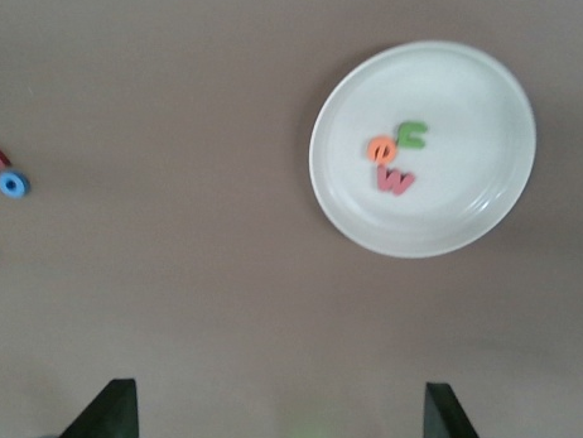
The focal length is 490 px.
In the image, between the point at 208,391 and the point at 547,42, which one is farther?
the point at 208,391

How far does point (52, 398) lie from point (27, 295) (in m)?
0.15

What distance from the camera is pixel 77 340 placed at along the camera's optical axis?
579 mm

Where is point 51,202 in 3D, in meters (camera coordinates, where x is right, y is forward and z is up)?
(-0.240, 0.500, 0.017)

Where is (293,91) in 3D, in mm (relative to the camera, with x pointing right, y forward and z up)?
(2, 433, 113)

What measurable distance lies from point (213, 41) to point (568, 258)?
1.332 feet

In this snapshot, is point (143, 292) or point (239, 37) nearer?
point (239, 37)

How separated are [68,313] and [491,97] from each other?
1.630 ft

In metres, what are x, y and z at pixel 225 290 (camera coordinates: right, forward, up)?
(-0.071, 0.534, -0.078)

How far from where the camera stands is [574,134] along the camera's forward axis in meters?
0.43

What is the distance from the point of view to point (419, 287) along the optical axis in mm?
515

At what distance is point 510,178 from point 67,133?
1.353 feet

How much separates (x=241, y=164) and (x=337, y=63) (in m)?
0.13

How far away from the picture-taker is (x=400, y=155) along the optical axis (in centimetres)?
44.8

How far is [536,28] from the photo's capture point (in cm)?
39.4

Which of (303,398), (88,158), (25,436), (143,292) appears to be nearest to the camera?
(88,158)

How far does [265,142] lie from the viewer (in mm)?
456

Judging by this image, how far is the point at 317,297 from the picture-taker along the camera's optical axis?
529 mm

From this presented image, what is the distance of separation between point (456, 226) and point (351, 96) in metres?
0.16

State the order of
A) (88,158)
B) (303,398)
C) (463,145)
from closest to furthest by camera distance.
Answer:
(463,145), (88,158), (303,398)

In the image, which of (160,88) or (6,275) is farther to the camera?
(6,275)

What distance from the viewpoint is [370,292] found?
0.52m

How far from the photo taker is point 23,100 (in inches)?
17.87
